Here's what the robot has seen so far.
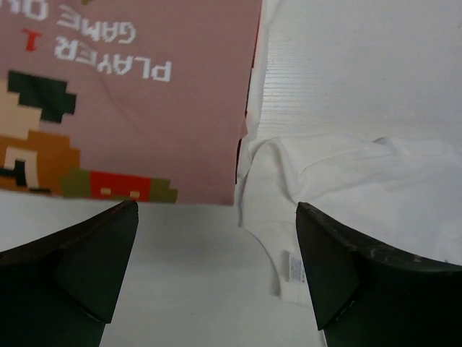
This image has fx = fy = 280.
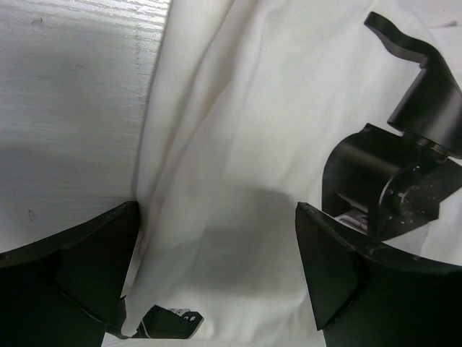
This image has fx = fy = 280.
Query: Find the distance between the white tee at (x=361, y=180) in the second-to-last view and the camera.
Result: 30.8 centimetres
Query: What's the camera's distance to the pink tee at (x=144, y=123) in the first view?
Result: 19.1 centimetres
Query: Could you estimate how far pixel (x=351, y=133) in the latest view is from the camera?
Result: 16.0 centimetres
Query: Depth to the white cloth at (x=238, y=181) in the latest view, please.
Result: 15.3 centimetres
